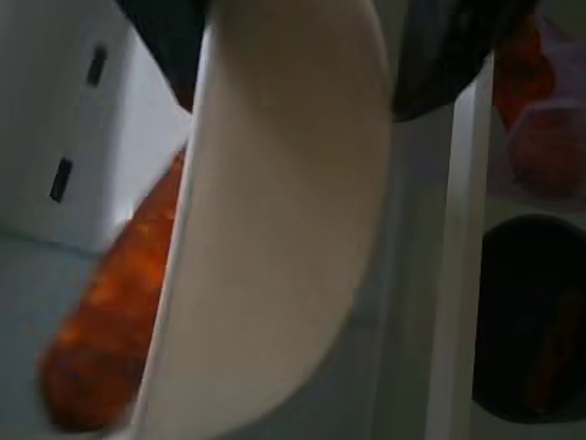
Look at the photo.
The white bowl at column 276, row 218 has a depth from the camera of 8.2 cm.
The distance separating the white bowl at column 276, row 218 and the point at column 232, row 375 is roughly 2.6 cm.
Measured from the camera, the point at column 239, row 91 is 7.3 cm away.
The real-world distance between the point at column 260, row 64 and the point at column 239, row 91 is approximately 0.5 cm.
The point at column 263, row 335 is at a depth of 9.0 cm.
